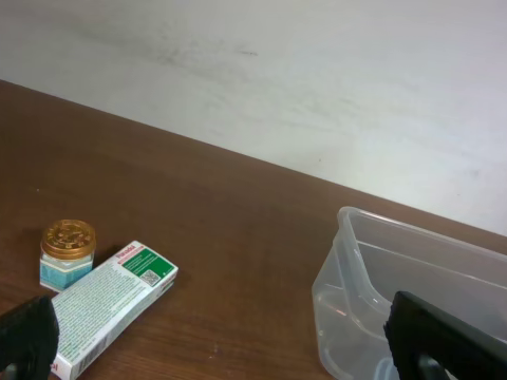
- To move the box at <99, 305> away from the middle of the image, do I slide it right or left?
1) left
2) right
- 1
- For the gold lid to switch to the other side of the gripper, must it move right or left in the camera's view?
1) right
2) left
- 1
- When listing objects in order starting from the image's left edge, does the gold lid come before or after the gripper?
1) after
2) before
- 2
